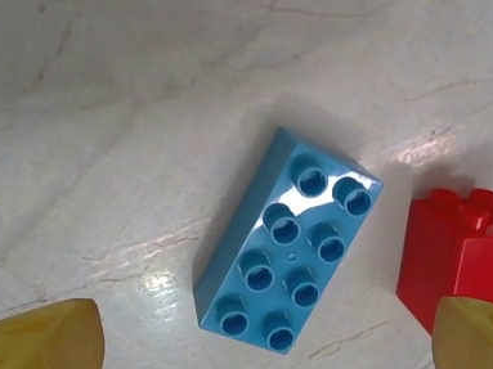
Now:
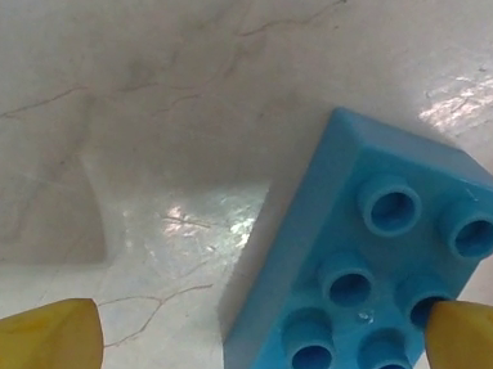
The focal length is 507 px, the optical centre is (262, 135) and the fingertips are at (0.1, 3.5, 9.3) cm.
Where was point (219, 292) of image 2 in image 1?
[199, 242]
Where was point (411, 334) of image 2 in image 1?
[321, 266]
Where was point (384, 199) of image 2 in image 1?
[308, 176]
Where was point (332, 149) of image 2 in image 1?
[279, 146]
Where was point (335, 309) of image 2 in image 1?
[275, 247]
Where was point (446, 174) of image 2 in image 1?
[342, 163]
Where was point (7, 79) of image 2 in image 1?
[87, 84]
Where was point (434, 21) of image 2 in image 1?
[348, 74]
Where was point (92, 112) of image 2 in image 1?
[137, 111]
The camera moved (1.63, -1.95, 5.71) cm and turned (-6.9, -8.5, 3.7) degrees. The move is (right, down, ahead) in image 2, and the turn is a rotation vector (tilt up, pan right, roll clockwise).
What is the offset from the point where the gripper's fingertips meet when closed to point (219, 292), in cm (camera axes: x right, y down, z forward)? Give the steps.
Same point in image 1: (199, 242)
Lens distortion: small
Without the rotation = (199, 242) rotated by (6.9, 8.5, -3.7) degrees = (280, 180)
Parallax in y = 180 − 292 = -112 px
Pixels from centre = 180 − 135 = 45 px
Depth = (focal length × move down − pixels from centre × move ahead) ÷ parallax = (507 × (-1.95) − 45 × 5.71) ÷ (-112) = (-988.65 − 256.95) ÷ (-112) = -1245.6 ÷ (-112) = 11.1 cm
Right of the camera = (x − centre x) × depth ÷ focal length = (219 − 262) × 11.1 ÷ 507 = -0.9 cm
Down from the camera = (y − centre y) × depth ÷ focal length = (292 − 135) × 11.1 ÷ 507 = 3.4 cm
Offset = (right, down, depth) − fingertips = (-0.9, 3.4, 11.1) − (0.1, 3.5, 9.3) = (-1.0, -0.1, 1.8) cm
Is that point where the fingertips would close? no
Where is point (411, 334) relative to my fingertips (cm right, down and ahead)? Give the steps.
Same point in image 1: (321, 266)
Lens distortion: small
Without the rotation = (321, 266) rotated by (6.9, 8.5, -3.7) degrees = (403, 199)
Parallax in y = 199 − 334 = -135 px
Pixels from centre = 199 − 135 = 64 px
Depth = (focal length × move down − pixels from centre × move ahead) ÷ parallax = (507 × (-1.95) − 64 × 5.71) ÷ (-135) = (-988.65 − 365.44) ÷ (-135) = -1354.09 ÷ (-135) = 10.0 cm
Right of the camera = (x − centre x) × depth ÷ focal length = (411 − 262) × 10.0 ÷ 507 = 2.9 cm
Down from the camera = (y − centre y) × depth ÷ focal length = (334 − 135) × 10.0 ÷ 507 = 3.9 cm
Offset = (right, down, depth) − fingertips = (2.9, 3.9, 10.0) − (0.1, 3.5, 9.3) = (2.8, 0.4, 0.7) cm
Is that point where the fingertips would close? maybe
